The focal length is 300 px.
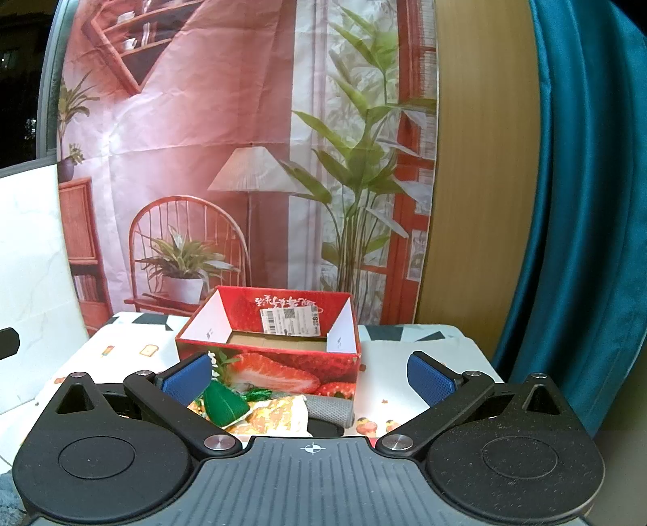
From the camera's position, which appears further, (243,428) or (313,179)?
(313,179)

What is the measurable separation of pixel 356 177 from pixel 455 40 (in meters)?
0.53

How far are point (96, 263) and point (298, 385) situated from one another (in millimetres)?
880

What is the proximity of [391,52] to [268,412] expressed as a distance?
2.869 ft

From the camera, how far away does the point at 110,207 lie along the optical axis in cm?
80.5

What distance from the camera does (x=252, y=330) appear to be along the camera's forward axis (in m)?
0.70

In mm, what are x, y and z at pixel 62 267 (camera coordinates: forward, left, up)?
(896, 993, 56)

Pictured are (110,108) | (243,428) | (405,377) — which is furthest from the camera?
(110,108)

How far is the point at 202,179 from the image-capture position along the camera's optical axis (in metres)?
0.77

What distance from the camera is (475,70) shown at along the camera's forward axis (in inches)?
23.36

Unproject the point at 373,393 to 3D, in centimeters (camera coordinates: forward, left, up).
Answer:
(54.0, -11.9, -21.3)

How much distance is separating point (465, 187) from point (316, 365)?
0.62 m

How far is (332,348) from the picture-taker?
2.016 ft

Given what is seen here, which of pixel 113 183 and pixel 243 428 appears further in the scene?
pixel 113 183

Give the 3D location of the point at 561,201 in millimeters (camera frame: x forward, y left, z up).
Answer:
(423, -489, 156)

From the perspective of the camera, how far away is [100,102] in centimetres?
67.2

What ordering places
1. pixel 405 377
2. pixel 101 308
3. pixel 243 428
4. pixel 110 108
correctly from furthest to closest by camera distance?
pixel 101 308
pixel 110 108
pixel 405 377
pixel 243 428

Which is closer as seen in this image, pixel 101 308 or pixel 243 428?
pixel 243 428

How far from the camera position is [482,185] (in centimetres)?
71.0

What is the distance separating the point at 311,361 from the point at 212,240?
537 millimetres

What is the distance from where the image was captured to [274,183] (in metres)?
0.77

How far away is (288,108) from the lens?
2.278ft

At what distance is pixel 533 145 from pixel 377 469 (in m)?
0.99
